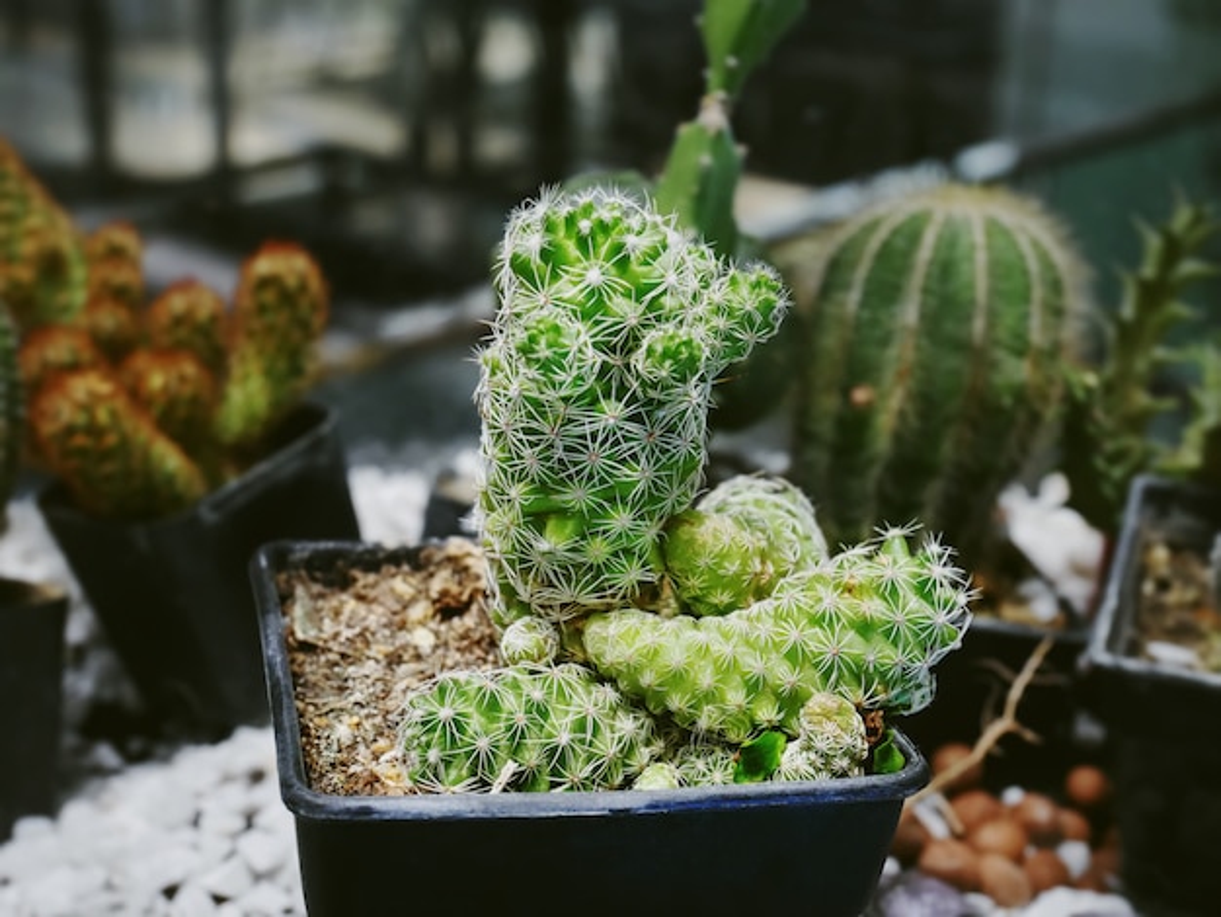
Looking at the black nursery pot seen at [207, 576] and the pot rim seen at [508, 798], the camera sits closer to the pot rim.
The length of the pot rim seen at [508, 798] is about 0.083 m.
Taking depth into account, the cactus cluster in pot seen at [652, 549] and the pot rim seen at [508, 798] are 0.043 m apart.
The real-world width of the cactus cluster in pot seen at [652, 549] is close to 0.073 m.
